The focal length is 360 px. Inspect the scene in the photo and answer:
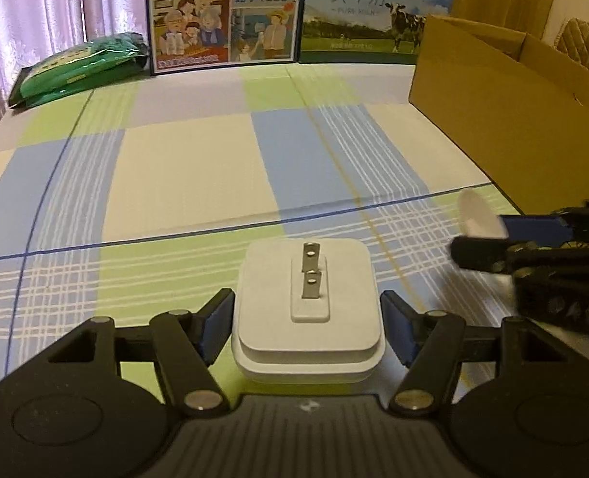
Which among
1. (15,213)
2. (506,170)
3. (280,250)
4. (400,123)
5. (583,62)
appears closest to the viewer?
(280,250)

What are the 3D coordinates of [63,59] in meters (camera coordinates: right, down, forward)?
(-0.333, -0.245, 0.386)

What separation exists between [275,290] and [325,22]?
484mm

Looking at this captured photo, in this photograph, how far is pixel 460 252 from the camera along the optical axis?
0.586 feet

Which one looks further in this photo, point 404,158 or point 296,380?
point 404,158

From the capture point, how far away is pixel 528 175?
11.49 inches

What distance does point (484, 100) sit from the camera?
0.321m

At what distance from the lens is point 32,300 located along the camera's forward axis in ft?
0.696

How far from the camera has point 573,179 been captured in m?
0.241

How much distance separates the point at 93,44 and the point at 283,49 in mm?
296

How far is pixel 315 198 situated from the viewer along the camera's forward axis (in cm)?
31.0

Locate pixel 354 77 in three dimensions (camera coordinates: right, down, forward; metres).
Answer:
(0.090, -0.241, 0.496)

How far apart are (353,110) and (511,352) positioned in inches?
15.57

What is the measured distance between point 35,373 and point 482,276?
0.942ft

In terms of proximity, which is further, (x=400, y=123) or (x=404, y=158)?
(x=400, y=123)

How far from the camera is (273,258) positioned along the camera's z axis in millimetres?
148

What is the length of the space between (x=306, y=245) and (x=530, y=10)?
1034 millimetres

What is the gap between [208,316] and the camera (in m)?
0.114

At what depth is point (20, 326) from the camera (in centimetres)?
19.6

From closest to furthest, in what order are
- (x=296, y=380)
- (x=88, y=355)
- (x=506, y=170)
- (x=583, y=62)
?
(x=88, y=355) → (x=296, y=380) → (x=506, y=170) → (x=583, y=62)

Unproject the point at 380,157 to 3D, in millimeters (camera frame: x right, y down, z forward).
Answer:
(89, -84, 358)

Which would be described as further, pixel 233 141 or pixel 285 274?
pixel 233 141
